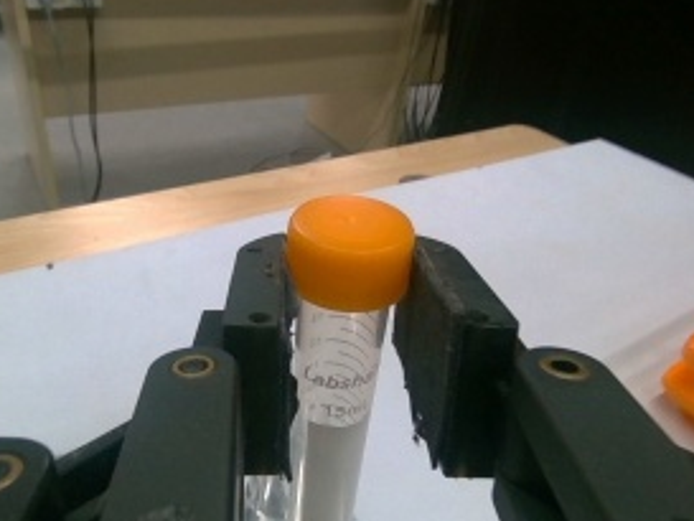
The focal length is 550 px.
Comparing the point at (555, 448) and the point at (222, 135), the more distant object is the point at (222, 135).
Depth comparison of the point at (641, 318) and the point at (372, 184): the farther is the point at (372, 184).
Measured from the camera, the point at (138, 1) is 135.2 cm away.
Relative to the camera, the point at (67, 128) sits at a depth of 143.0 cm.
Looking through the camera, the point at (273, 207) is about 47.8 cm away.
